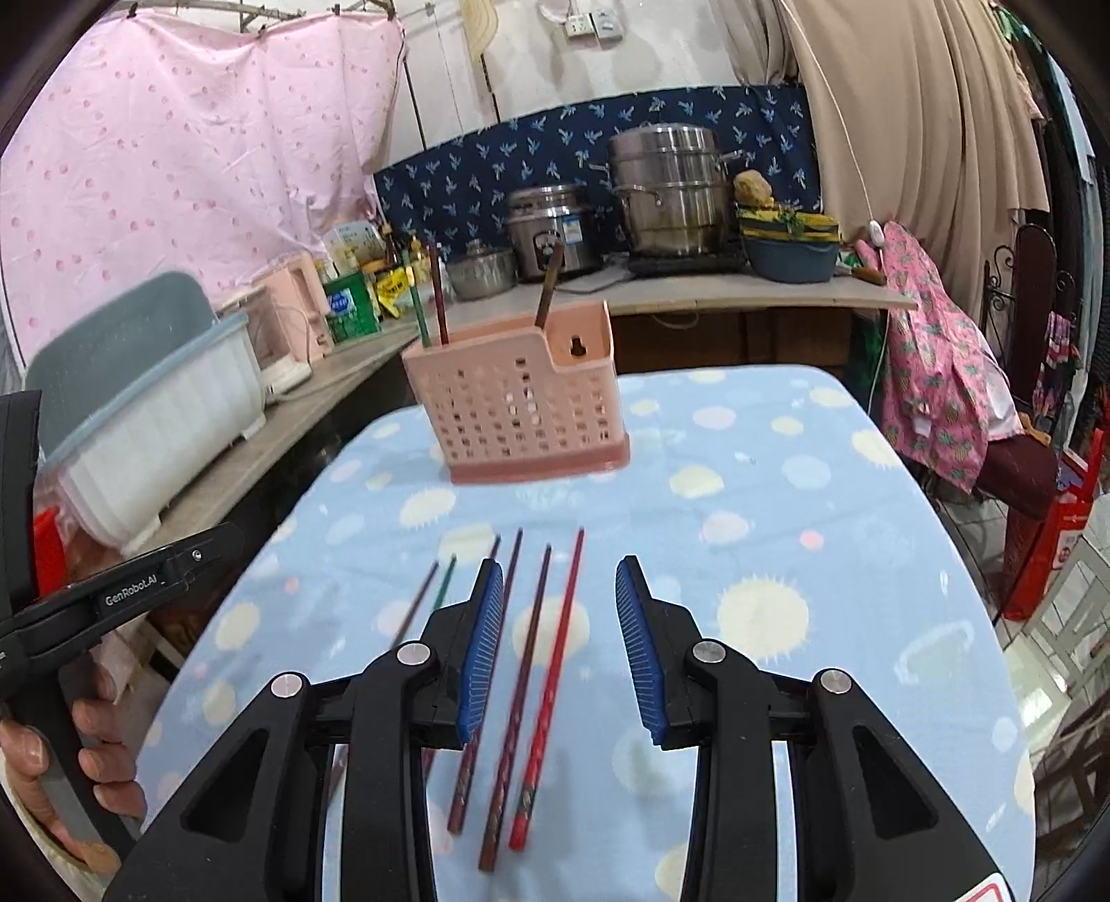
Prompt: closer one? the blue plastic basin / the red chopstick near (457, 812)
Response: The red chopstick

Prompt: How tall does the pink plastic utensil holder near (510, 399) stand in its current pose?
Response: 14.2 centimetres

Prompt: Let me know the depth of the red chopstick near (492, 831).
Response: 16.1 centimetres

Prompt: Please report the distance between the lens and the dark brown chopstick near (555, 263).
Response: 30.0 centimetres

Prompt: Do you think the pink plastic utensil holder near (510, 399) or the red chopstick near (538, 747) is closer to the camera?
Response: The red chopstick

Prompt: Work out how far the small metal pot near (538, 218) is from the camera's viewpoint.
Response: 95.1 centimetres

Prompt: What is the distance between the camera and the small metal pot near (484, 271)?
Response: 101.7 centimetres

